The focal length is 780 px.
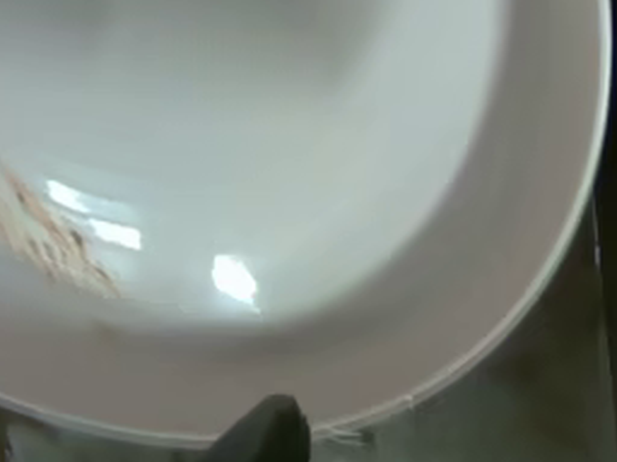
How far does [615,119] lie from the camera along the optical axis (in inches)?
5.38

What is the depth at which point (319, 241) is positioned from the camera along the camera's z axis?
0.535 ft

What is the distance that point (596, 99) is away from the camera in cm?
12.0

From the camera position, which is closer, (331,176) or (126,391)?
(331,176)

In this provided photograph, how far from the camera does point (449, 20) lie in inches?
5.03

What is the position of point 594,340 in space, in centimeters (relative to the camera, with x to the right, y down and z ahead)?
(6.3, 2.4, 16.7)

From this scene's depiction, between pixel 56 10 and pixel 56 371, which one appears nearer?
pixel 56 10

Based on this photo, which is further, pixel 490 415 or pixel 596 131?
pixel 490 415

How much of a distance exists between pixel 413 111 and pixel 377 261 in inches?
1.35

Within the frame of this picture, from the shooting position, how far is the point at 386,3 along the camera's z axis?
5.18 inches

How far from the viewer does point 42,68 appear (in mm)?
162

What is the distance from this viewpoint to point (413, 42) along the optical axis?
13.3cm

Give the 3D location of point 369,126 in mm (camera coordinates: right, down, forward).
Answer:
(12, -20, 146)

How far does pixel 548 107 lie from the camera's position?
0.126 metres

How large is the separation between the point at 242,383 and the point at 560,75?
99 millimetres

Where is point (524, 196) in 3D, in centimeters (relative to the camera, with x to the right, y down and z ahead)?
(3.9, -0.6, 13.6)

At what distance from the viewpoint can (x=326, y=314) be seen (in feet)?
0.560

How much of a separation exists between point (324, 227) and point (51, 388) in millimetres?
74

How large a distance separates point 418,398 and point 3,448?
0.420 ft

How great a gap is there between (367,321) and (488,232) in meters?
0.036

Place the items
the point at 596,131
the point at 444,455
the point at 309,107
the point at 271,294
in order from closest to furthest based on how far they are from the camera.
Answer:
the point at 596,131, the point at 309,107, the point at 271,294, the point at 444,455

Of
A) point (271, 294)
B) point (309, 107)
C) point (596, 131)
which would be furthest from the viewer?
point (271, 294)
